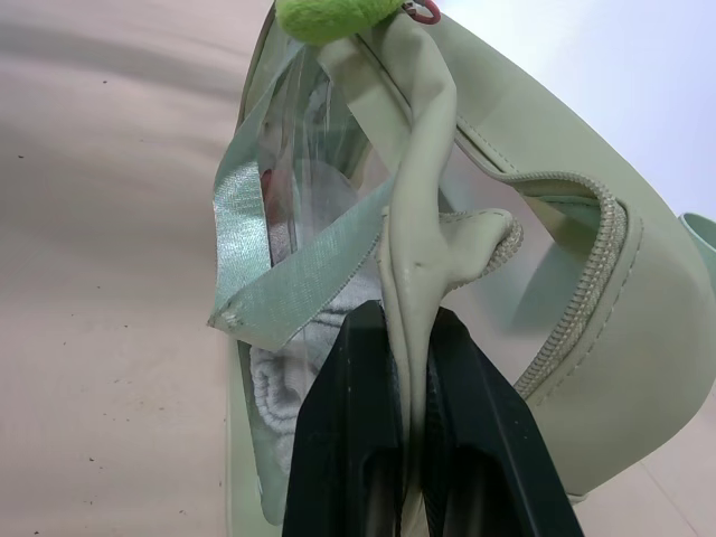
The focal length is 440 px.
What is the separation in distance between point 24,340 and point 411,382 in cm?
18.4

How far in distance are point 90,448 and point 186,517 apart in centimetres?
4.4

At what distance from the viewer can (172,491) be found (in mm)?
160

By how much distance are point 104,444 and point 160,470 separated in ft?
0.076

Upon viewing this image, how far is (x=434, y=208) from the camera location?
8.2 centimetres

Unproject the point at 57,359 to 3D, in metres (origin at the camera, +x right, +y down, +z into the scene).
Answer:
(-0.121, 0.038, 0.179)

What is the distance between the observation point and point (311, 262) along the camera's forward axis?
0.375 ft

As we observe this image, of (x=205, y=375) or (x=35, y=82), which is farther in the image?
(x=35, y=82)

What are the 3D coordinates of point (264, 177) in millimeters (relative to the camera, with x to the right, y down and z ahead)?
(-39, -39, 195)

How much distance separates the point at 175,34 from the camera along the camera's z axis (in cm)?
45.4

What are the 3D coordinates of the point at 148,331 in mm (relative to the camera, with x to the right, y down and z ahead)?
(-94, 30, 203)

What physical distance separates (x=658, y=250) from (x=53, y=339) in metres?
0.214

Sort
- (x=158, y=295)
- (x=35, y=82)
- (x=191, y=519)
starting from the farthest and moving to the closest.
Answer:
(x=35, y=82)
(x=158, y=295)
(x=191, y=519)

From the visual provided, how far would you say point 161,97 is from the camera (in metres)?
0.353

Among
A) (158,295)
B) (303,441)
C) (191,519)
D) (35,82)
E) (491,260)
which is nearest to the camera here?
(303,441)

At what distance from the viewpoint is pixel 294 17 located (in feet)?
0.427

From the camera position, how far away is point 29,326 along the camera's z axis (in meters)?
0.185

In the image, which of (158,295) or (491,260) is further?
(158,295)

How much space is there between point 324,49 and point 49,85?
0.887 feet

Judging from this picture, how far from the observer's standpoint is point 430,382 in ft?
0.216

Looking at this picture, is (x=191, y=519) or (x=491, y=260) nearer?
(x=491, y=260)

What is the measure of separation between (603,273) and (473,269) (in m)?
0.024

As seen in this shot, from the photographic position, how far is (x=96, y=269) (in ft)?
0.710
